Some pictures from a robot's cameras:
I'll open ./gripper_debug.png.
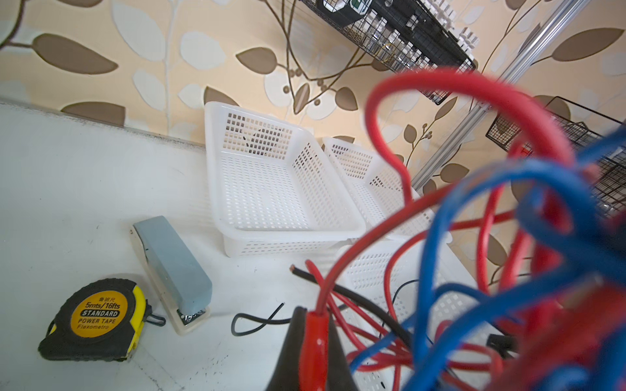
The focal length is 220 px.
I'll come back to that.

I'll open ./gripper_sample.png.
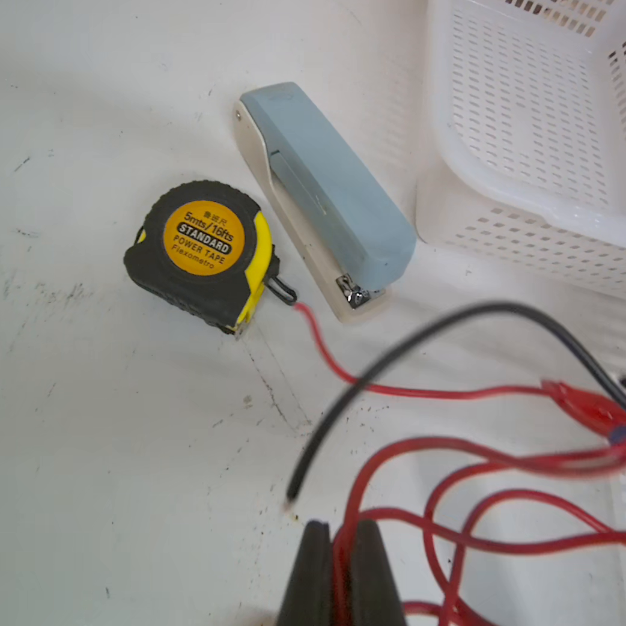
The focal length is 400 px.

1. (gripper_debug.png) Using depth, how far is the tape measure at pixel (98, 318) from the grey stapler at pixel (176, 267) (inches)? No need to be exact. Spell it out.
Three inches
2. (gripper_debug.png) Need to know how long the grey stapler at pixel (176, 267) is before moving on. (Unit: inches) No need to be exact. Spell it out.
Six inches
